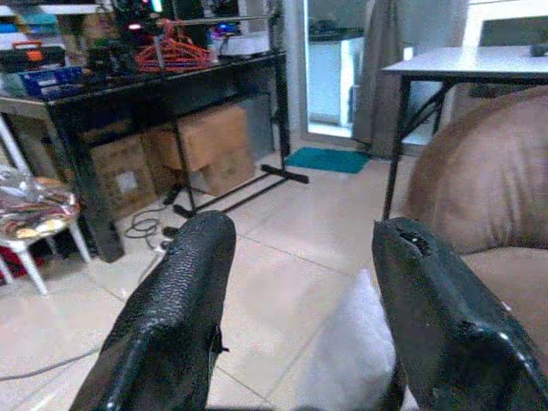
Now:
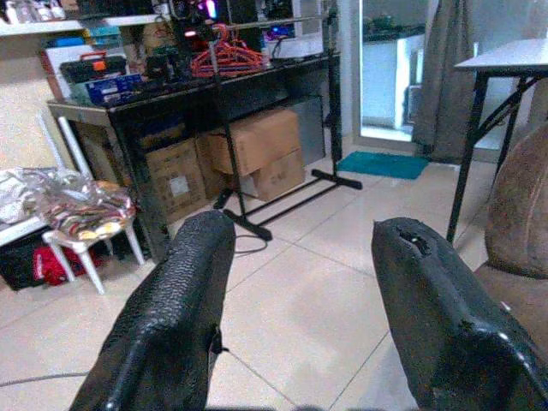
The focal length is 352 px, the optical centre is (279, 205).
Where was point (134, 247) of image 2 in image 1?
[80, 245]
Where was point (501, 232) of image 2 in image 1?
[417, 217]
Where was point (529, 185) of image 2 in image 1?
[437, 175]
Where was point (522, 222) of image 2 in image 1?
[434, 207]
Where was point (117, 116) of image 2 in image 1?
[57, 110]
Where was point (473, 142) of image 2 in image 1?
[399, 139]
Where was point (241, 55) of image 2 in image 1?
[187, 51]
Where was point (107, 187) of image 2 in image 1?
[48, 183]
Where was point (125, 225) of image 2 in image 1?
[69, 222]
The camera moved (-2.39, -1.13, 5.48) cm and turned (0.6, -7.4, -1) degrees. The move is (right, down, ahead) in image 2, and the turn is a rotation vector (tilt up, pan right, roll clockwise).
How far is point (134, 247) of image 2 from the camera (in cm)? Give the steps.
In image 1: (80, 245)
Lens distortion: small
Without the rotation = (80, 245) rotated by (-0.6, 7.4, 1) degrees = (135, 243)
Parallax in y = 243 - 247 = -4 px, too small to triangulate
Depth by eye ~ 148.6 cm
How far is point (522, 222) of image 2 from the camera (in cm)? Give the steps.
In image 1: (434, 207)
Lens distortion: small
Without the rotation = (434, 207) rotated by (-0.6, 7.4, 1) degrees = (492, 214)
Parallax in x = 492 - 522 = -30 px
Pixels from centre = 492 - 279 = 213 px
Depth = (focal length * move right - pixels from centre * move ahead) / parallax = (352 * (-2.39) - 213 * 5.48) / (-30) = (-841.28 - 1167.24) / (-30) = -2008.52 / (-30) = 67.0 cm
